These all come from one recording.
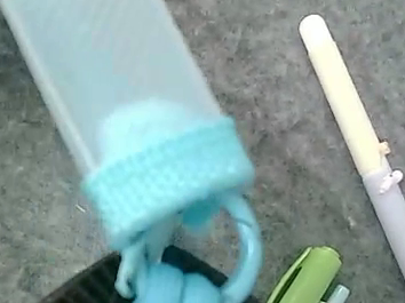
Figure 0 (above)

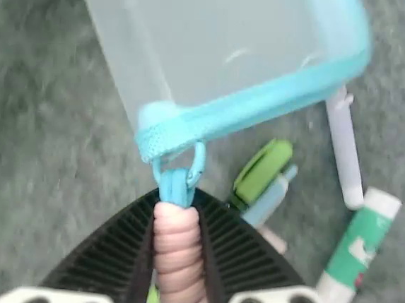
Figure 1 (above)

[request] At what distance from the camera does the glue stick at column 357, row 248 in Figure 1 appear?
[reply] 0.192 m
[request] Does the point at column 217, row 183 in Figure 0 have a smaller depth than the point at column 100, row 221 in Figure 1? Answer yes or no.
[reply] Yes
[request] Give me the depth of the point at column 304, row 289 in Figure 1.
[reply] 0.080 m
